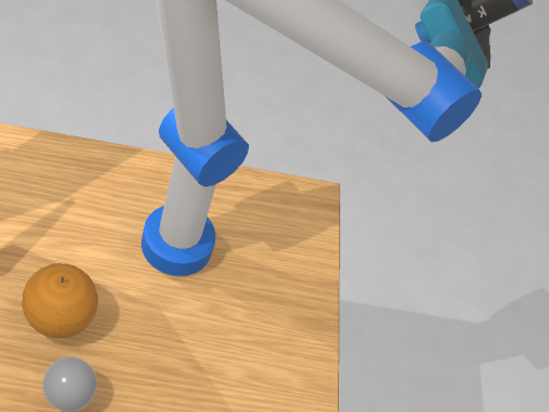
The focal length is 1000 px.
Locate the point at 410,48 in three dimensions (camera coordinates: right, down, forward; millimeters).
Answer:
(125, -145, 930)

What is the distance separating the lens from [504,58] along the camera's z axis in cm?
272.0

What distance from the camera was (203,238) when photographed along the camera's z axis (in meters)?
1.181

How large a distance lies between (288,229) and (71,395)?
0.375 meters

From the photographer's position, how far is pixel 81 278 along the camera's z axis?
1.068 m

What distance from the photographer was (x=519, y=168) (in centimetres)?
248.0

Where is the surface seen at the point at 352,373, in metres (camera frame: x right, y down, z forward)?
(0.156, 0.337, 2.022)

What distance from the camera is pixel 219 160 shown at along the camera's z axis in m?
1.028

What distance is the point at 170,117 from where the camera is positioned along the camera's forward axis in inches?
40.74

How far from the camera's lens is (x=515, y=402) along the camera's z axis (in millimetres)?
2069

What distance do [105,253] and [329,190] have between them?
31.4 centimetres

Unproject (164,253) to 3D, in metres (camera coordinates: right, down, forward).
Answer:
(-0.128, 0.055, 1.155)

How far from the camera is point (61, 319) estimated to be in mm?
1047

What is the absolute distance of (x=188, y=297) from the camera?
45.98 inches
